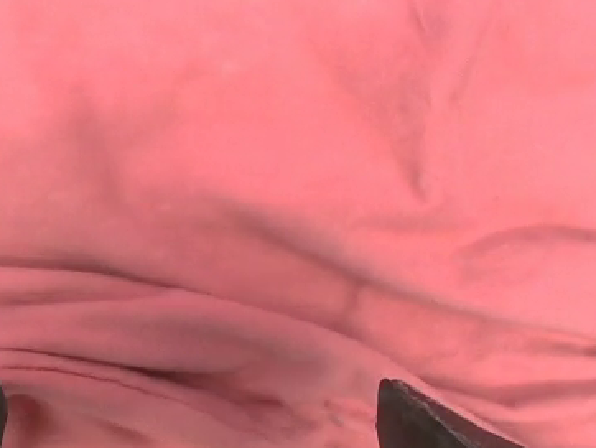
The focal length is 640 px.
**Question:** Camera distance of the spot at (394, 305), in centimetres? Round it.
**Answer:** 20 cm

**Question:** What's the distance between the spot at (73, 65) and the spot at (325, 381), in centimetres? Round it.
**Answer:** 12 cm

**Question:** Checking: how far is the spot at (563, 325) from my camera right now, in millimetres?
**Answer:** 217 mm

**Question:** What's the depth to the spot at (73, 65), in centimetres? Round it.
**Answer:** 17 cm

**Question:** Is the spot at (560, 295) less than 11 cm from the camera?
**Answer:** no

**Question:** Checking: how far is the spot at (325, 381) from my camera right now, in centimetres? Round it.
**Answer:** 20 cm

